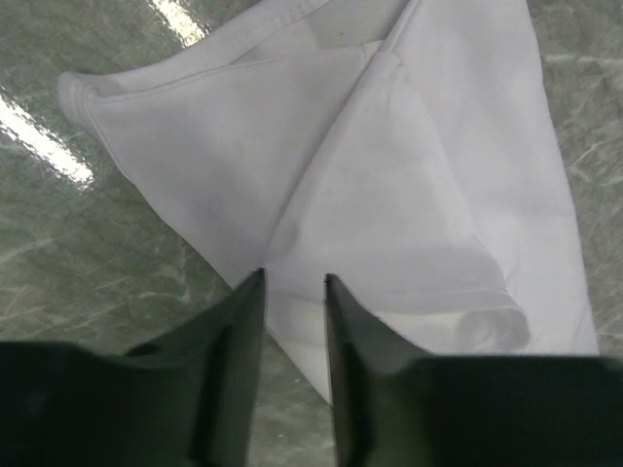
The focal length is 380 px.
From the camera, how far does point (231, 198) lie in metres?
0.185

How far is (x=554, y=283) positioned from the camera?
30.3 centimetres

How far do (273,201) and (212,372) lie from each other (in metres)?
0.131

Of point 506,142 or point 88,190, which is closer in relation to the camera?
point 88,190

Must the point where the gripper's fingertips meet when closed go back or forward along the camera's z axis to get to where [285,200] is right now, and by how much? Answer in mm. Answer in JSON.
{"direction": "forward", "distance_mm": 46}

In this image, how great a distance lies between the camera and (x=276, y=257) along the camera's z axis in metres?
0.203

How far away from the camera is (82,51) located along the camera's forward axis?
0.476ft

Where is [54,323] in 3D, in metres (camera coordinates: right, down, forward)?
(-0.119, 0.041, 0.176)

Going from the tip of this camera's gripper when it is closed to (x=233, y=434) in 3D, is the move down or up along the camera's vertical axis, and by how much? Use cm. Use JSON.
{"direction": "down", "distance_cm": 2.8}

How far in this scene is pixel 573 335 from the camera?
1.104 ft

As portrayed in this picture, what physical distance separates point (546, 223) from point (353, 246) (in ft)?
0.526

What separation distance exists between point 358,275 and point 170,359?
164 millimetres

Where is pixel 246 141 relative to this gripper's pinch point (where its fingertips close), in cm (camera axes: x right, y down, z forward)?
(-2.4, -6.2, 3.0)

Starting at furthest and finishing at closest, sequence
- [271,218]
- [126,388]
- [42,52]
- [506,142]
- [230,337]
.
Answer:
[506,142] → [271,218] → [42,52] → [230,337] → [126,388]

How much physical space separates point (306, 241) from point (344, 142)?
0.181 feet

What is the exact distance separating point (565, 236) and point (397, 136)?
0.180 meters

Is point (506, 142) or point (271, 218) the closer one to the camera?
point (271, 218)

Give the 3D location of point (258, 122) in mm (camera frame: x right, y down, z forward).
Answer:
(-24, -53, 178)

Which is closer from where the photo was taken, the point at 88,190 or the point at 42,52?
the point at 42,52

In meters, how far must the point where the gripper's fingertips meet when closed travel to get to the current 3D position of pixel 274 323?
0.075

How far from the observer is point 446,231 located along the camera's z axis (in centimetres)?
22.6

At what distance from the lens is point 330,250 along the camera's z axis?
20.9 cm

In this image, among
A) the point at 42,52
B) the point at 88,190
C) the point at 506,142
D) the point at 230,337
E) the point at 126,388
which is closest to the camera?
the point at 126,388

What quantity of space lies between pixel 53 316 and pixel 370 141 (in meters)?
0.175

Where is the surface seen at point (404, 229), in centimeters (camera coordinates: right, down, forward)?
(5.4, -0.4, 21.8)

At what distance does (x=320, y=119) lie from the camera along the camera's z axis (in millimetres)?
189

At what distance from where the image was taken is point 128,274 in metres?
0.180
